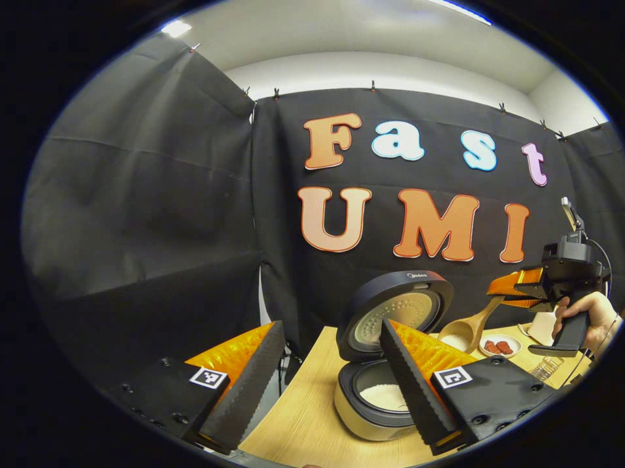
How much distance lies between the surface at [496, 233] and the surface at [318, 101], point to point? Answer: About 44.7 inches
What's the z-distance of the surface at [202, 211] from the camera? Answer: About 26.3 inches
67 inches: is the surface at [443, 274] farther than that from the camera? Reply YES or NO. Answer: NO
